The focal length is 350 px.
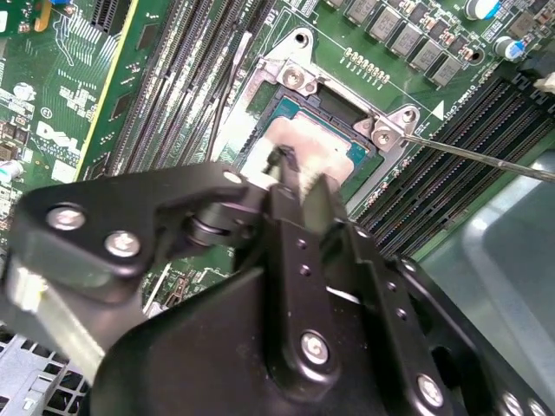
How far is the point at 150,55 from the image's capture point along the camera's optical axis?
136mm

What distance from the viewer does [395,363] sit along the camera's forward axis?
0.231ft

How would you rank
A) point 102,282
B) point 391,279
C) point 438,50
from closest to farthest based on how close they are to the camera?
1. point 102,282
2. point 391,279
3. point 438,50

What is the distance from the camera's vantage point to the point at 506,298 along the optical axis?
142 millimetres

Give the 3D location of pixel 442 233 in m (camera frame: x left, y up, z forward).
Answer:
(-0.087, -0.015, 0.179)

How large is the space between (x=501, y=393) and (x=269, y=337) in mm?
57

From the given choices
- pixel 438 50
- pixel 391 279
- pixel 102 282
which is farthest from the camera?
pixel 438 50

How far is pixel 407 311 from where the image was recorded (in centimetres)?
8.7

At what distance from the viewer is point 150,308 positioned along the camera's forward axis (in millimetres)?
221

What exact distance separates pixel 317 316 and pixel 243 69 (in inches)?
4.26

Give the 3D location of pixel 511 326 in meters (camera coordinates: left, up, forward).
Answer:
(-0.092, -0.048, 0.134)

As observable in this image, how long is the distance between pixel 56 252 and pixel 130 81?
0.091m

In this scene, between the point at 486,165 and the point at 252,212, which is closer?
the point at 252,212

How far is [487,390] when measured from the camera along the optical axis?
0.079 metres

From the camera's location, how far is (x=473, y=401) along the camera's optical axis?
0.266 ft

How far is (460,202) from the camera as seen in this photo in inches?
6.59

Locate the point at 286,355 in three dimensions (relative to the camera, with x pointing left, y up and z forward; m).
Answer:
(-0.002, -0.027, 0.061)

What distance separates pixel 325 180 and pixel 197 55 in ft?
0.242

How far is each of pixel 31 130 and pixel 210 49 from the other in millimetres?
98

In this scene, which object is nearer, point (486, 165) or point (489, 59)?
point (489, 59)

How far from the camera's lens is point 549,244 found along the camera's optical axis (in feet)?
0.452

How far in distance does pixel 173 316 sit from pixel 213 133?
107mm

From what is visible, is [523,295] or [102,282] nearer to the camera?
[102,282]
